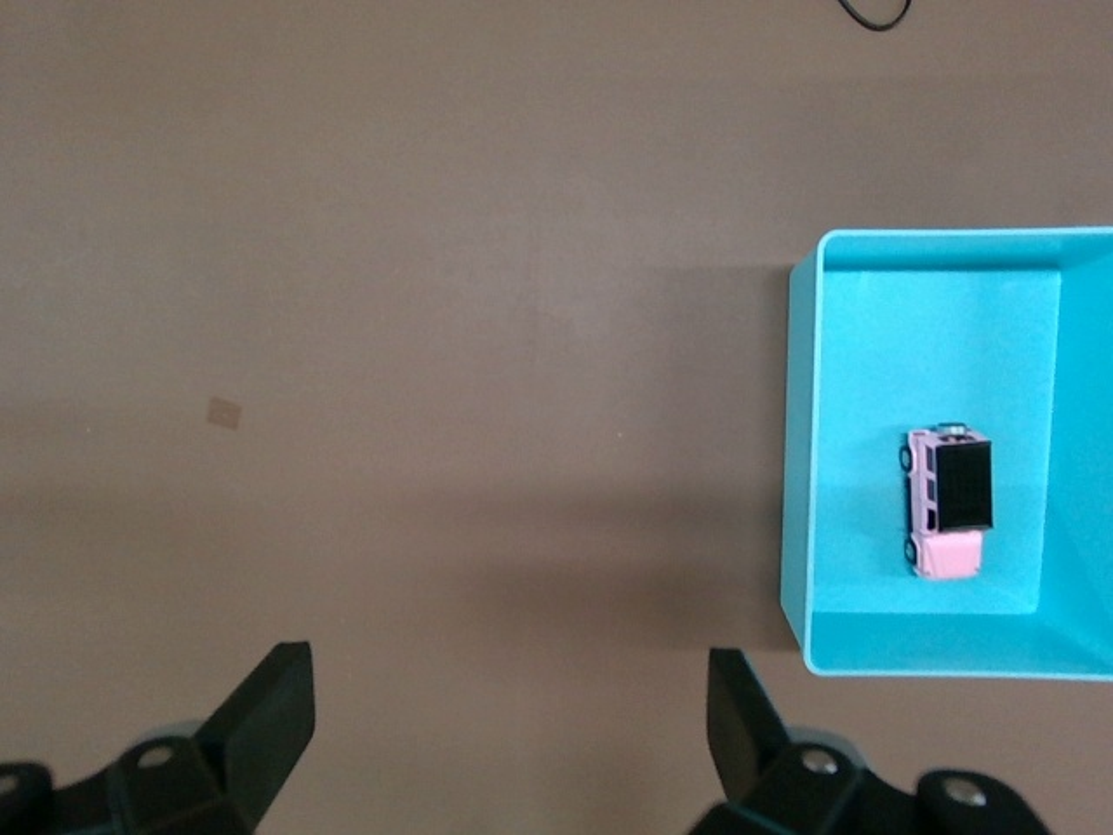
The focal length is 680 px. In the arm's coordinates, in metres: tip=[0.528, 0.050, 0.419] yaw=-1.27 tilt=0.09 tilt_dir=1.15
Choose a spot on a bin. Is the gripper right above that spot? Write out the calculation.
Bin: at (799, 456)
Where the gripper would land: (576, 460)
Offset right in the picture ≈ 0.175 m
Offset up in the picture ≈ 0.007 m
Picture right, in the arm's axes = (cos(yaw), sin(yaw)) = (cos(-1.27), sin(-1.27)) = (0.296, -0.955)
Picture up, in the arm's axes = (-sin(yaw), cos(yaw)) = (0.955, 0.296)
Move = offset right * picture right + offset up * picture up = 0.175 * (0.296, -0.955) + 0.007 * (0.955, 0.296) = (0.058, -0.165) m
Target = tip + move = (0.528, 0.050) + (0.058, -0.165) = (0.586, -0.115) m
Length of the move = sqrt(0.058^2 + (-0.165)^2) = 0.175 m
Lined up (within 0.02 m)? 0.175 >= 0.02, so no
